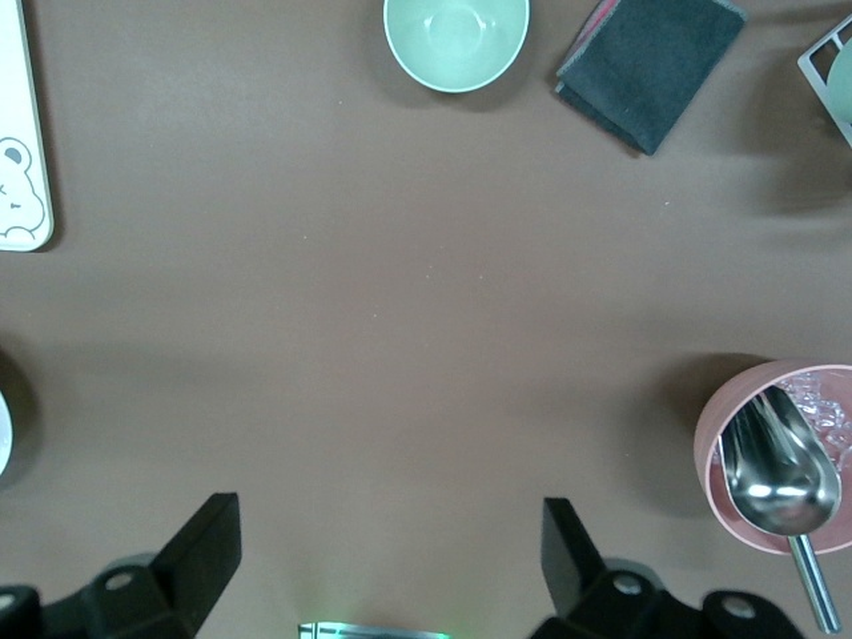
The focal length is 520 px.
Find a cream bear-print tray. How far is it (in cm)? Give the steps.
Pixel: (24, 193)
Opposite edges: (26, 41), (26, 250)
Size in pixels = 250 - 41 = 209 px
Physical size ≈ 20.0 cm
Depth = focal length * physical size / size in pixels = 520 * 20.0 / 209 = 49.8 cm
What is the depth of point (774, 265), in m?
0.51
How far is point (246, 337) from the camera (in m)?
0.55
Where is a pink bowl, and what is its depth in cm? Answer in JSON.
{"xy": [740, 393], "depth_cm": 46.2}
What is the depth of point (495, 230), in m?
0.51
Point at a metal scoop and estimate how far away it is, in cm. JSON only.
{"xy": [782, 478], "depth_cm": 49.3}
